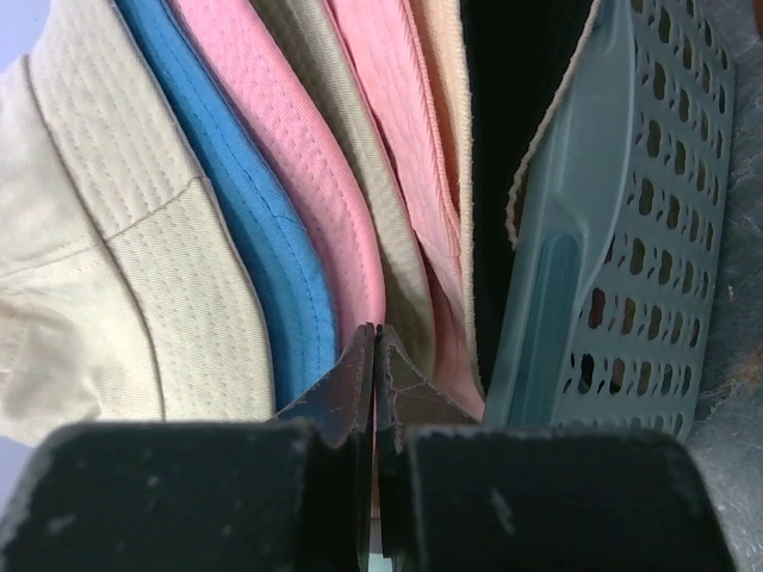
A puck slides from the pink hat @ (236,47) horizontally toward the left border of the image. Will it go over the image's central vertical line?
No

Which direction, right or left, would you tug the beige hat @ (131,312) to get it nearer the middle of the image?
Right

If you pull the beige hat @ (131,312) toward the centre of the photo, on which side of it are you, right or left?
Right

